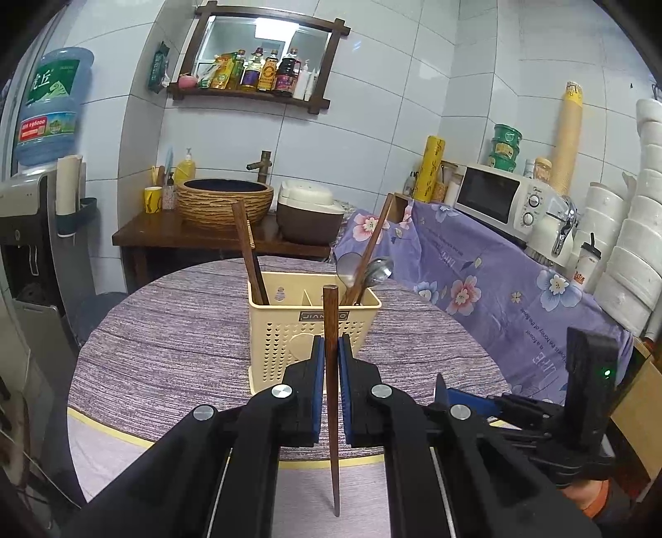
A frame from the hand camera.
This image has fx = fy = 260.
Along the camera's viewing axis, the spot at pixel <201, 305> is 17.2 inches out.
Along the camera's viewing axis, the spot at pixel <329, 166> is 47.4 inches out.
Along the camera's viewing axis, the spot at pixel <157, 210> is 34.5 inches out.
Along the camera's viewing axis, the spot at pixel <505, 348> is 25.3 inches out.
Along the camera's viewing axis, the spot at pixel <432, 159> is 43.4 inches out.
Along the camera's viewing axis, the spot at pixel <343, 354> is 4.0 inches out.
